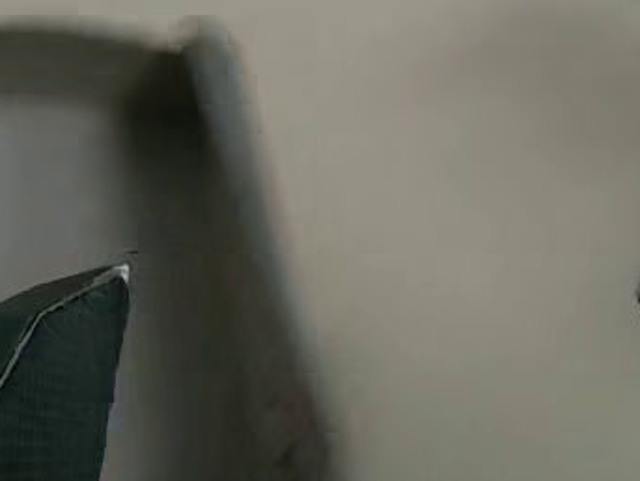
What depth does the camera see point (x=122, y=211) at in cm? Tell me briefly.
Its depth is about 15.1 centimetres.
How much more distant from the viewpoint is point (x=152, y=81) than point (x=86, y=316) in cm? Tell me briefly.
It's 7.1 centimetres deeper.
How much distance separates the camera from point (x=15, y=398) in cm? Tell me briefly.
I'd estimate 6.8 centimetres.
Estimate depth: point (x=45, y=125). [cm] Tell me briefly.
16.4 centimetres, roughly.
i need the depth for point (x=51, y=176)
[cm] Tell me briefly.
Depth: 15.6 centimetres.
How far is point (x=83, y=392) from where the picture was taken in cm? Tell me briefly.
Close to 8.4 centimetres.
